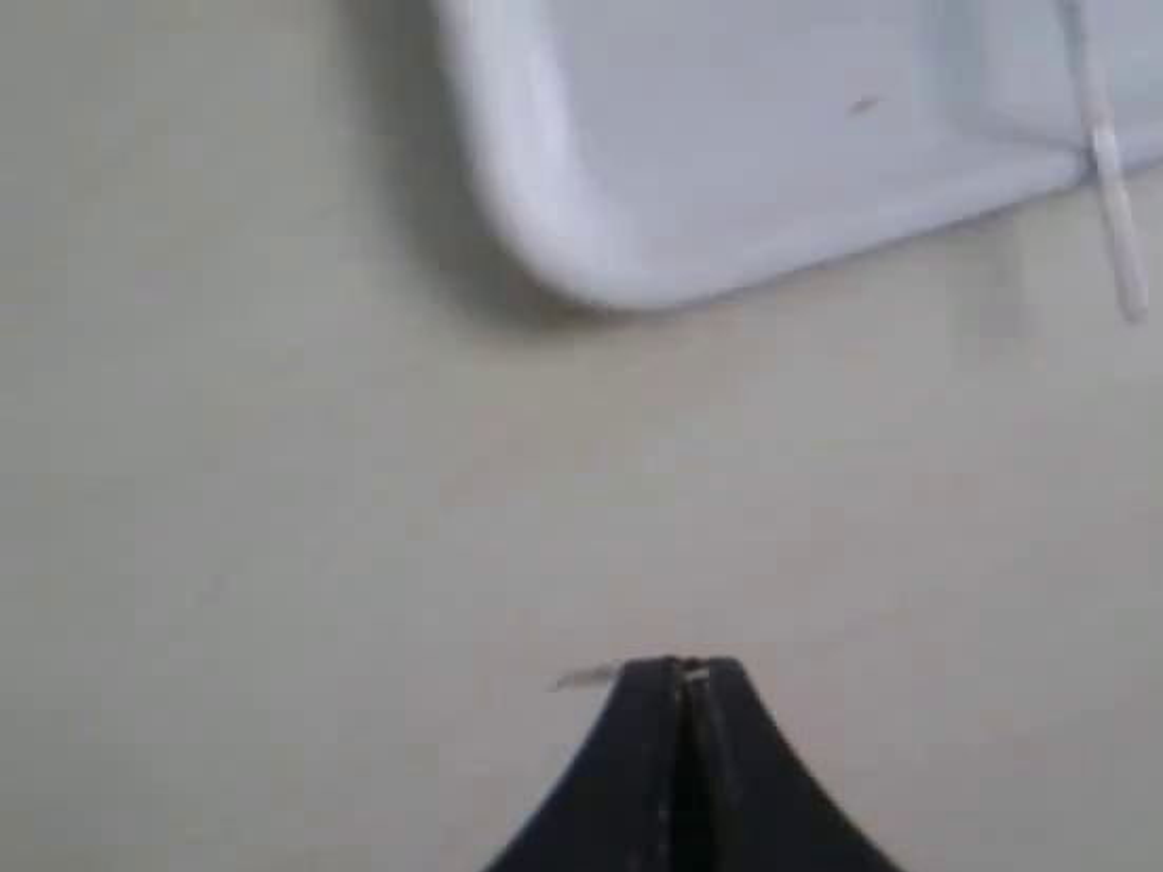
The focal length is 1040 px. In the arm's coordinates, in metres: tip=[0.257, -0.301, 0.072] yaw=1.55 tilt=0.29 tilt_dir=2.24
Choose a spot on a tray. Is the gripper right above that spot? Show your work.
Tray: pixel (691, 148)
Spot straight below the gripper: (581, 546)
Gap right in the picture ≈ 0.021 m
Gap up in the picture ≈ 0.075 m
Picture right, in the arm's axes = (cos(yaw), sin(yaw)) = (cos(1.55), sin(1.55)) = (0.021, 1.000)
Picture up, in the arm's axes = (-sin(yaw), cos(yaw)) = (-1.000, 0.021)
Move = gap right * picture right + gap up * picture up = 0.021 * (0.021, 1.000) + 0.075 * (-1.000, 0.021) = (-0.075, 0.023) m
Goal = tip + move = (0.257, -0.301) + (-0.075, 0.023) = (0.182, -0.278) m
Distance to move = sqrt((-0.075)^2 + 0.023^2) = 0.078 m
Lined up (within 0.02 m)? 0.078 >= 0.02, so no
